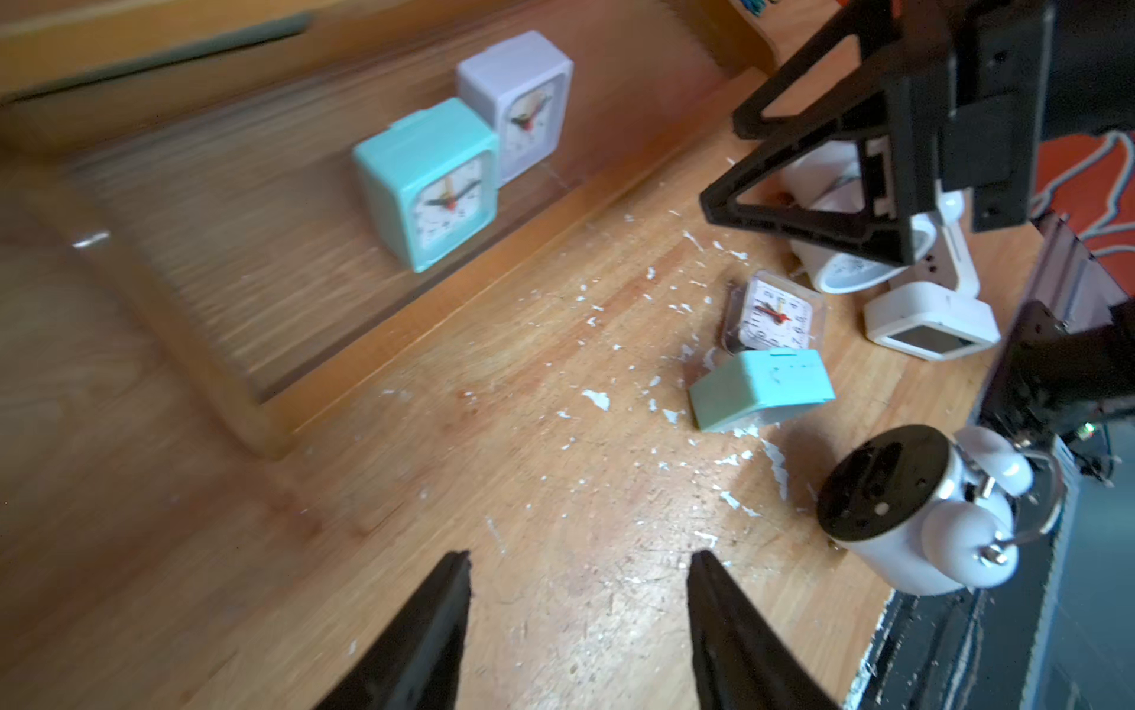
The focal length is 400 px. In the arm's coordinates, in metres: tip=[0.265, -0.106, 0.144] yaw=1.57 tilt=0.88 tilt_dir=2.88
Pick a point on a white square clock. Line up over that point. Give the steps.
White square clock: pixel (514, 82)
Spot straight below the gripper: (500, 536)
Offset right in the picture: about -0.016 m, after correcting for the viewing angle (in raw pixels, the point is right of the landing spot)
Offset up in the picture: about 0.207 m
Picture right, in the arm's axes = (cos(yaw), sin(yaw)) = (cos(1.57), sin(1.57)) = (0.001, 1.000)
Picture up, in the arm's axes = (-sin(yaw), cos(yaw)) = (-1.000, 0.001)
Move = offset right * picture right + offset up * picture up = -0.016 * (0.001, 1.000) + 0.207 * (-1.000, 0.001) = (-0.207, -0.016) m
New position = tip + move = (0.265, -0.106) + (-0.207, -0.016) = (0.058, -0.122) m
Length of the move = sqrt((-0.207)^2 + (-0.016)^2) = 0.208 m
Already lined up (within 0.02 m)? 0.208 >= 0.02, so no
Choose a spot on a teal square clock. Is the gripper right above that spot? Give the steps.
Teal square clock: pixel (427, 164)
Spot straight below the gripper: (500, 536)
Offset right in the picture: about -0.052 m
Offset up in the picture: about 0.146 m
Picture right, in the arm's axes = (cos(yaw), sin(yaw)) = (cos(1.57), sin(1.57)) = (0.001, 1.000)
Picture up, in the arm's axes = (-sin(yaw), cos(yaw)) = (-1.000, 0.001)
Move = offset right * picture right + offset up * picture up = -0.052 * (0.001, 1.000) + 0.146 * (-1.000, 0.001) = (-0.146, -0.052) m
New position = tip + move = (0.265, -0.106) + (-0.146, -0.052) = (0.119, -0.158) m
Length of the move = sqrt((-0.146)^2 + (-0.052)^2) = 0.155 m
Lined up (within 0.02 m)? 0.155 >= 0.02, so no
